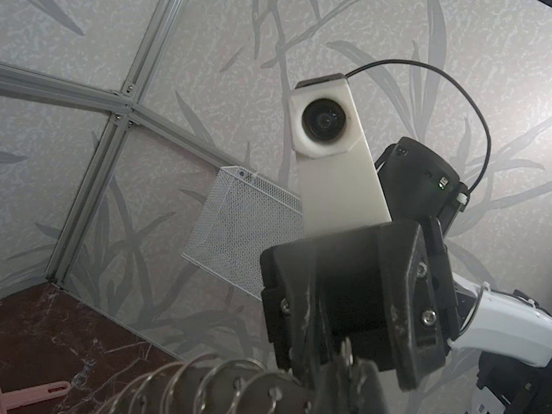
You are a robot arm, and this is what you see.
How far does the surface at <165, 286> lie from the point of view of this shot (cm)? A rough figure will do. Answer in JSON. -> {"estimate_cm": 88}
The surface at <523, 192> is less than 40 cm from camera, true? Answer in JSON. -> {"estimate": false}
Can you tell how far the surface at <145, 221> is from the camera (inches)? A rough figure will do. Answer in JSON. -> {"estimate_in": 35}
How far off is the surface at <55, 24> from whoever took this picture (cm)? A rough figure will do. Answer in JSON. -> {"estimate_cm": 64}
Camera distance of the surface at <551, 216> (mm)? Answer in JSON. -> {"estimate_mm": 637}
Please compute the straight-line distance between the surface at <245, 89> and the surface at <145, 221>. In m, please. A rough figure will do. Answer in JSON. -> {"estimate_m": 0.36}
